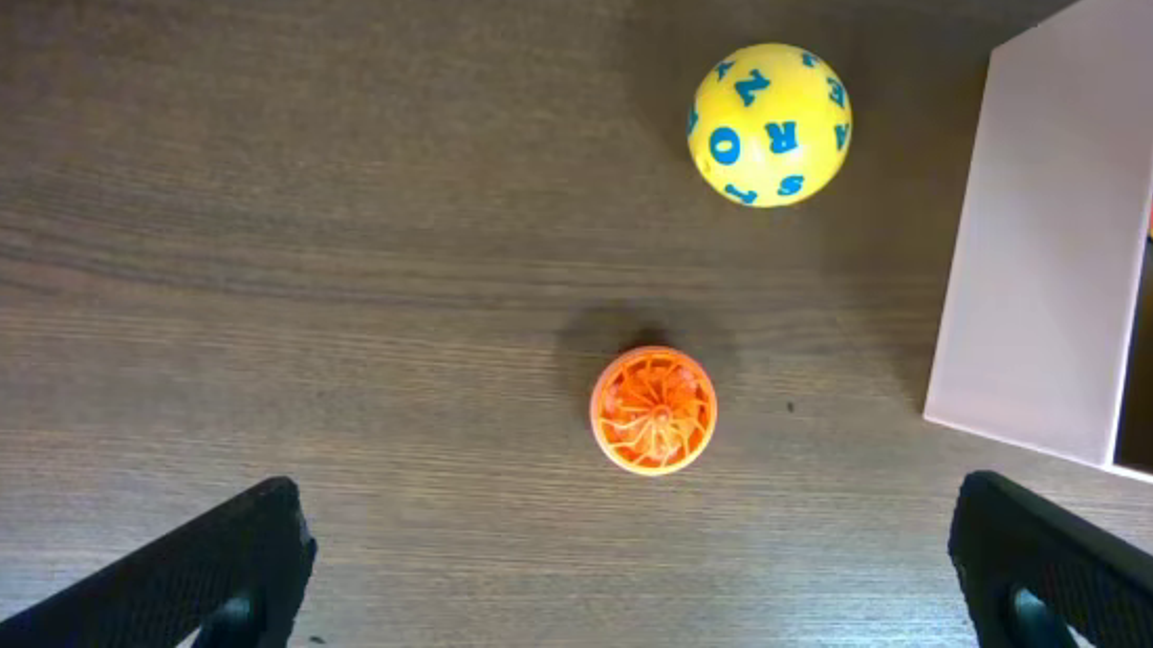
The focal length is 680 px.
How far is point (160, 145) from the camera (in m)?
0.279
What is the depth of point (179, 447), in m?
0.272
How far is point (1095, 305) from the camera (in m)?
0.240
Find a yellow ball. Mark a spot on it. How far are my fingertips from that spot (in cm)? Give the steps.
Where the fingertips would meet: pixel (630, 513), depth: about 9.5 cm
Yellow ball: pixel (768, 126), depth: about 25.2 cm
Forward = object depth - fingertip depth = 25.2 - 9.5 = 15.7 cm
Right of the fingertips: about 4.9 cm
Down from the fingertips: about -8.7 cm
Distance = sqrt(forward^2 + right^2 + down^2) = sqrt(15.7^2 + 4.9^2 + (-8.7)^2) = 18.6 cm
